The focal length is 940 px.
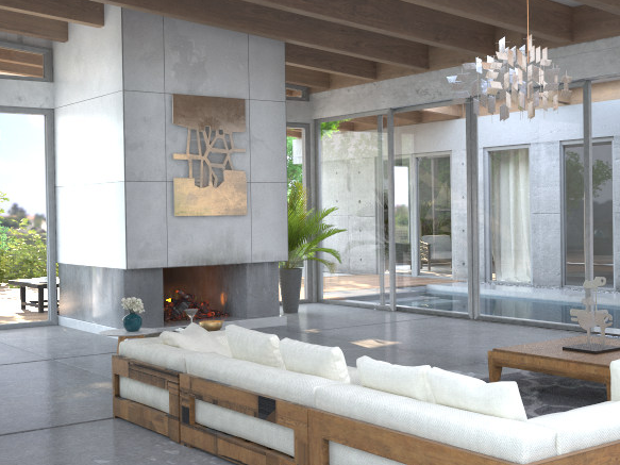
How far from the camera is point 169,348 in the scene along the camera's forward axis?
5942 mm

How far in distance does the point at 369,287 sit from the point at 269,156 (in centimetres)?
282

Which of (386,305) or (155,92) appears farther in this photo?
(386,305)

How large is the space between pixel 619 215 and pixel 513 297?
4.52 meters

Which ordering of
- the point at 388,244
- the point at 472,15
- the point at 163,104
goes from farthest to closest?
the point at 388,244, the point at 163,104, the point at 472,15

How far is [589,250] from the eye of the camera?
32.8ft

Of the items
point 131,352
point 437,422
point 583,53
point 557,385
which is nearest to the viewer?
point 437,422

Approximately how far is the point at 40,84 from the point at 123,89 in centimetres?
212

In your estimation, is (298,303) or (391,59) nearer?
(391,59)

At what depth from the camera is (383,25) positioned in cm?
993

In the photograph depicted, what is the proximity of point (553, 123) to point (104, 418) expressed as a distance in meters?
6.19

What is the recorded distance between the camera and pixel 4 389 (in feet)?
24.9

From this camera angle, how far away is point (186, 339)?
242 inches

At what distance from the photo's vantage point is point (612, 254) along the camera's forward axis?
1482cm

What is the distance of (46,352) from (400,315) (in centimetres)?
456

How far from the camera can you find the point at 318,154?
14085 millimetres

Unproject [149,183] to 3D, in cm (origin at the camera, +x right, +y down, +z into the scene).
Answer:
(-173, -53, 1042)

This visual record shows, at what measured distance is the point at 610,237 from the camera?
48.7ft

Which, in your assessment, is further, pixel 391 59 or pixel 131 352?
pixel 391 59

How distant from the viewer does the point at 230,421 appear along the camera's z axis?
516cm

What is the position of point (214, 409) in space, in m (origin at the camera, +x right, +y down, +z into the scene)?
(-0.53, 0.98, 5.32)

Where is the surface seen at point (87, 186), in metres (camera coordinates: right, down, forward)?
(-2.55, -0.53, 11.14)

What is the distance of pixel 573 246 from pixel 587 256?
226 mm
